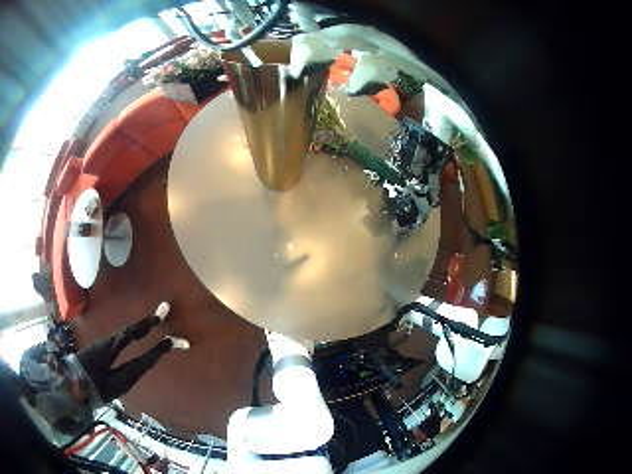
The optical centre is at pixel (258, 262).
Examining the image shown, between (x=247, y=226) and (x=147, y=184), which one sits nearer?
(x=247, y=226)

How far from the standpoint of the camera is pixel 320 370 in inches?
16.45

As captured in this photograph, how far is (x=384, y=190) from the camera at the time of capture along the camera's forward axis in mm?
289

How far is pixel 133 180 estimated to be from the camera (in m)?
1.219

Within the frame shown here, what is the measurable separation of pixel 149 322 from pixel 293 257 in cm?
132.3

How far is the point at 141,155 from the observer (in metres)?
0.888

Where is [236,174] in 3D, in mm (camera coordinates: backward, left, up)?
(-326, 50, 217)

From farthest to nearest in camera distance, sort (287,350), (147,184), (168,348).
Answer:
(147,184) → (168,348) → (287,350)

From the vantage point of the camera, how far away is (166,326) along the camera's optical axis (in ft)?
4.238

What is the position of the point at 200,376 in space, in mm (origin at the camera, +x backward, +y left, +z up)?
(-1301, 612, -1238)

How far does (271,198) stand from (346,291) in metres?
0.287

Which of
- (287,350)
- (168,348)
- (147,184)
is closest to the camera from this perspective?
(287,350)

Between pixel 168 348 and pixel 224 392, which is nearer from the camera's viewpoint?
pixel 168 348

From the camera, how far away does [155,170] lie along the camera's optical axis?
3.900ft

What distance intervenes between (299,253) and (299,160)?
0.192 metres

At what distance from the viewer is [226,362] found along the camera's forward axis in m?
1.264

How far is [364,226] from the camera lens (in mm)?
306

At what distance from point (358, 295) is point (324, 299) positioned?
0.301ft

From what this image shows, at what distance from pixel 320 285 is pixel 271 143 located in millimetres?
300

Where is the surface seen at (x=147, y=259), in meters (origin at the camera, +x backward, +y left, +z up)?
(-1.258, 1.084, 0.035)

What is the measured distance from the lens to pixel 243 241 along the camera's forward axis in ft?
1.108

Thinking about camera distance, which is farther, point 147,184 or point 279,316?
point 147,184

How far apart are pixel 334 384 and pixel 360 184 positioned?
57.9cm
